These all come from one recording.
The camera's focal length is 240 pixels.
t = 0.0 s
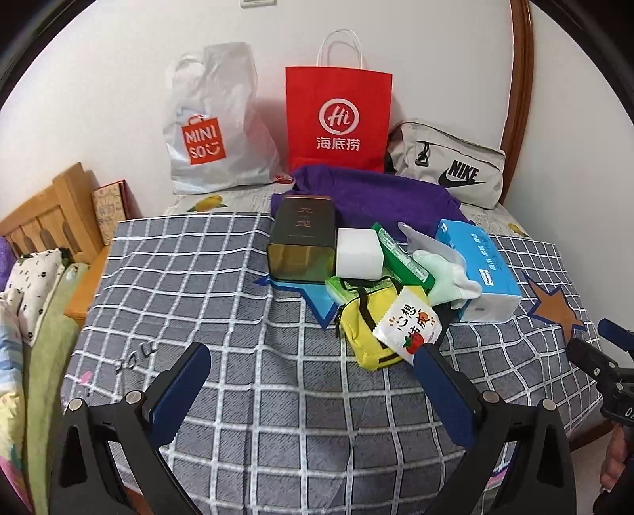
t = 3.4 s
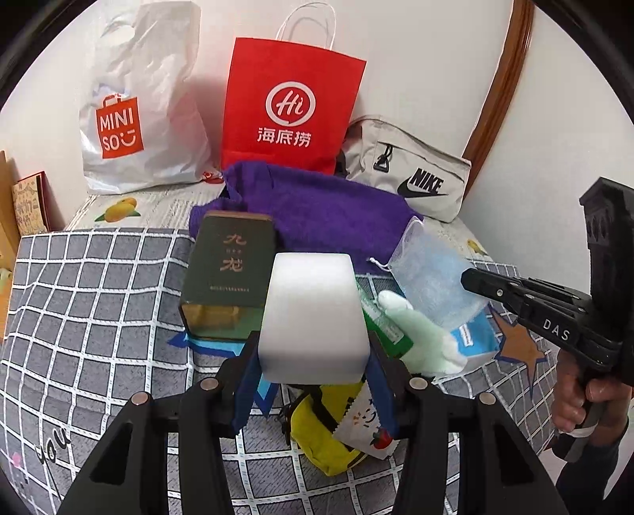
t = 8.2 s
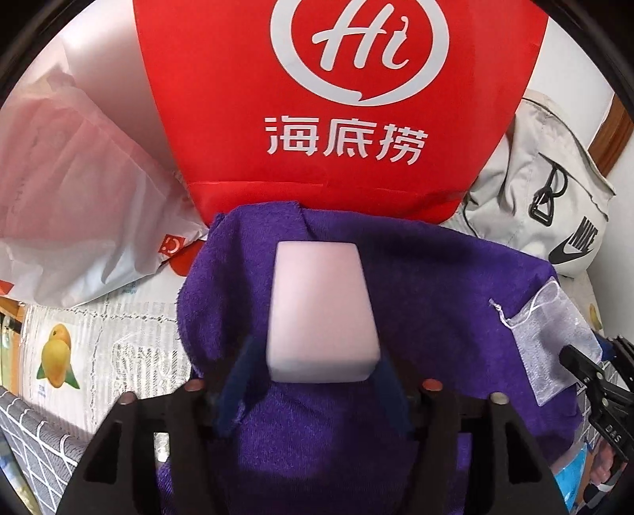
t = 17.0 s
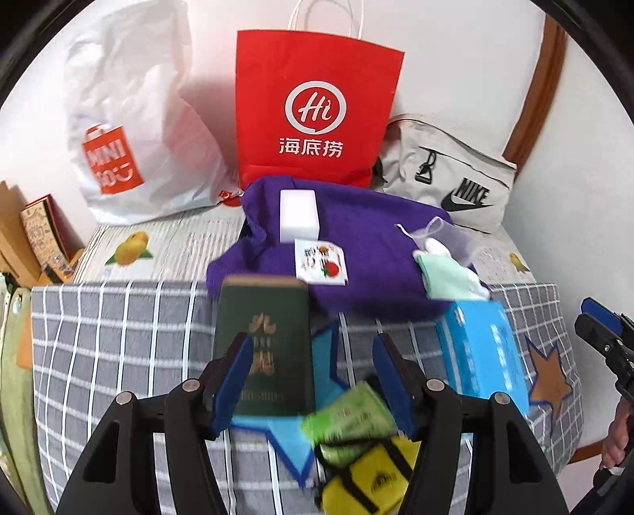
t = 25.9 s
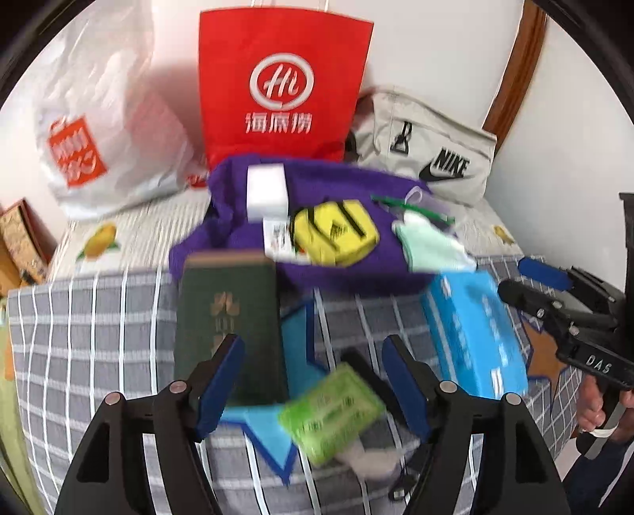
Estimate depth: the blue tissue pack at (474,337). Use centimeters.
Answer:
18.9 centimetres
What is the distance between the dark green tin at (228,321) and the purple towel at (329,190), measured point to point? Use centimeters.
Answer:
26.7 centimetres
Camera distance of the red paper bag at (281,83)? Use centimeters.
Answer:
24.8 centimetres
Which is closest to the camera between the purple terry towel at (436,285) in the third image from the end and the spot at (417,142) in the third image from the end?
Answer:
the spot at (417,142) in the third image from the end
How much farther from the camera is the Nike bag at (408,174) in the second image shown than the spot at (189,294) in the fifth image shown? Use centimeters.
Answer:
28.3 centimetres
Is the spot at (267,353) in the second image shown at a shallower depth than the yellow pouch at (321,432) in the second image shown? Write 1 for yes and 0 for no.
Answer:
1
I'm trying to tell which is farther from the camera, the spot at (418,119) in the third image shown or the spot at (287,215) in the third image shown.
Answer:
the spot at (287,215) in the third image shown
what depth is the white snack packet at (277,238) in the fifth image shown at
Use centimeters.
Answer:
27.5 centimetres
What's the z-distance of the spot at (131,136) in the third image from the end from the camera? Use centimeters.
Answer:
12.1 centimetres
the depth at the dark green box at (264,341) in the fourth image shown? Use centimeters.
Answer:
17.9 centimetres
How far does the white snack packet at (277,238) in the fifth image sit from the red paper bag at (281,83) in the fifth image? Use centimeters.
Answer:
21.4 centimetres
